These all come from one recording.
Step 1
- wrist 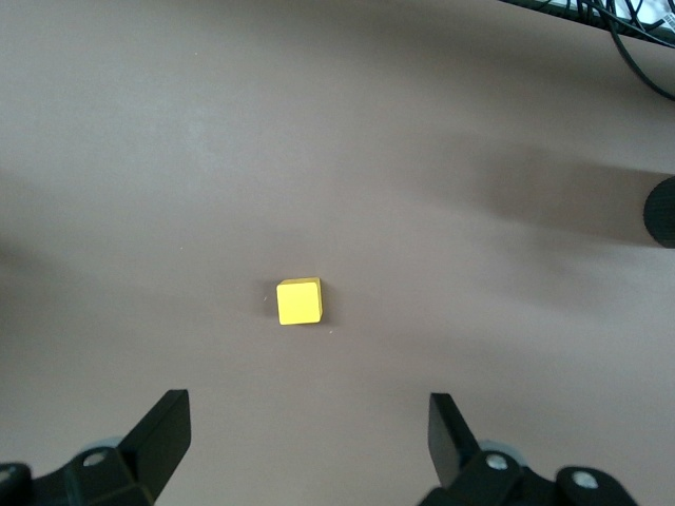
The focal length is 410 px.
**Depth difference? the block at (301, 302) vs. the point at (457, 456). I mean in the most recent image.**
380 mm

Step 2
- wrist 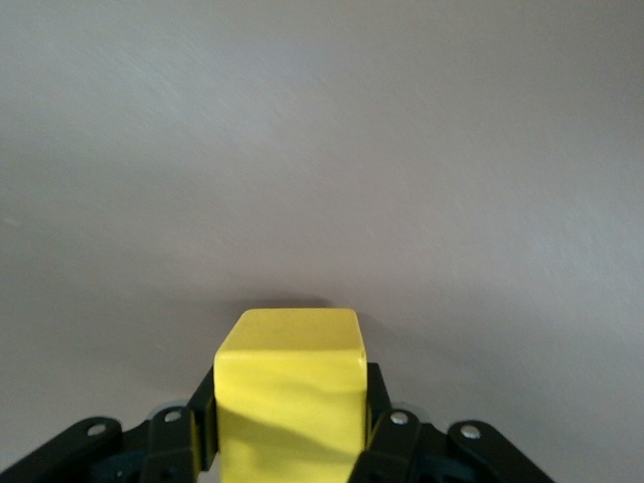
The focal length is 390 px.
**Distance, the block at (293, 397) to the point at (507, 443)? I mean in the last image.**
62 mm

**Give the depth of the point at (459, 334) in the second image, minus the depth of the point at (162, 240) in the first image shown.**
-358 mm

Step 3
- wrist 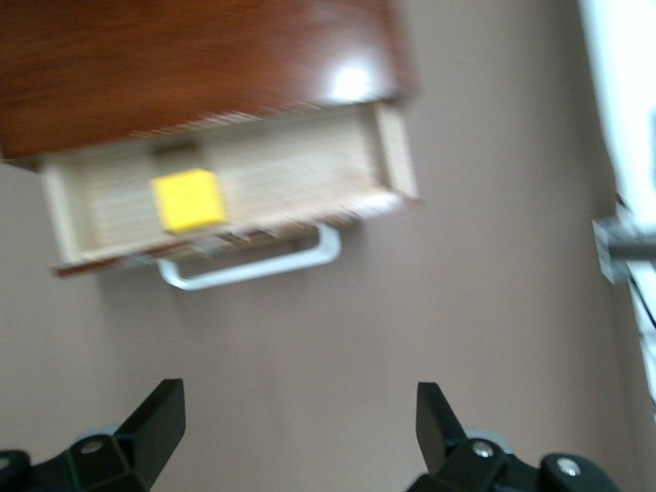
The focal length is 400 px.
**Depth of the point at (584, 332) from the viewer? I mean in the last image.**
575 mm

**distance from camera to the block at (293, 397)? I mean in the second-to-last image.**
122 mm

